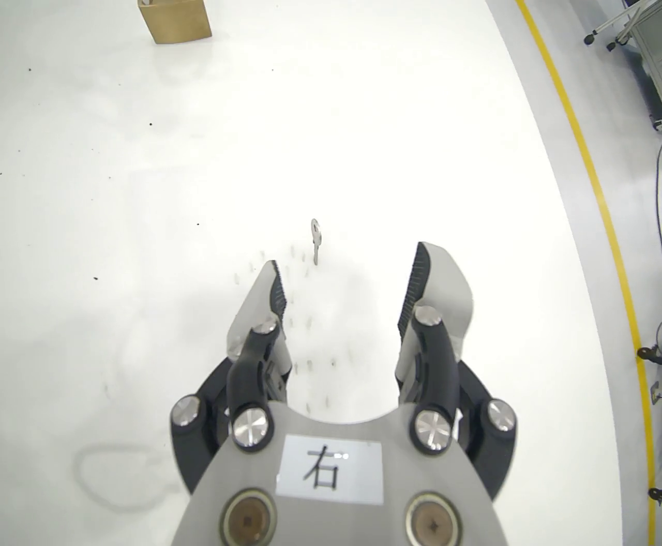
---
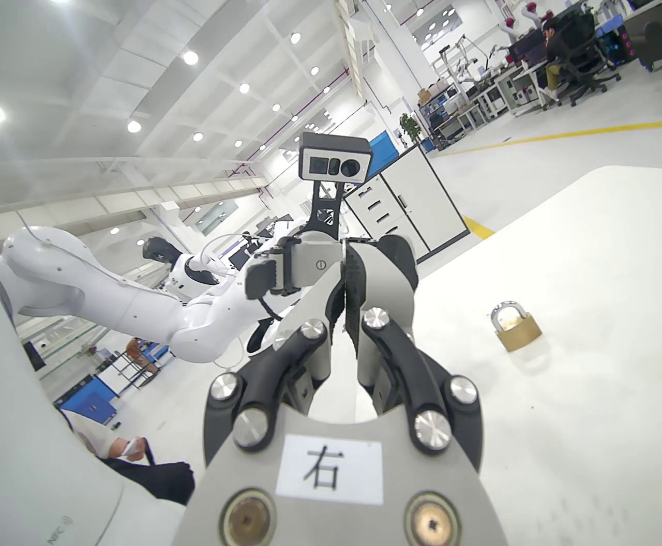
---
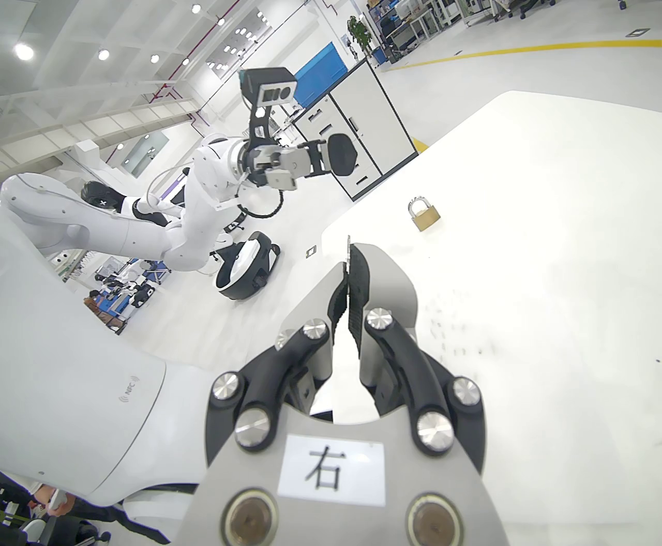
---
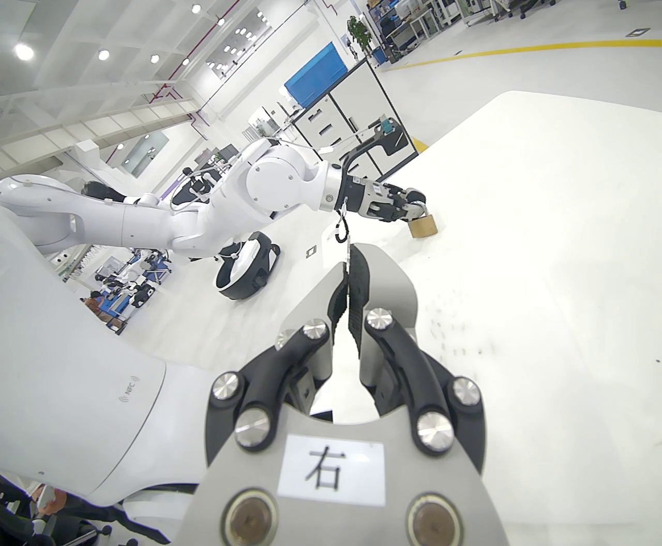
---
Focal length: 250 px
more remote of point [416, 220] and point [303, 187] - point [416, 220]
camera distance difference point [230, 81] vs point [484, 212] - 487 centimetres
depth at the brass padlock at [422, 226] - 44 centimetres
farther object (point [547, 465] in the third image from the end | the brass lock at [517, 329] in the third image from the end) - the brass lock at [517, 329] in the third image from the end
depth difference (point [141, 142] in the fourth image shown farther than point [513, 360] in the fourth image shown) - 483 centimetres
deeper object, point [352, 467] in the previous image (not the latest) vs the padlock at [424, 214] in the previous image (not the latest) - the padlock at [424, 214] in the previous image (not the latest)
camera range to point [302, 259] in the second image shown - 22 centimetres
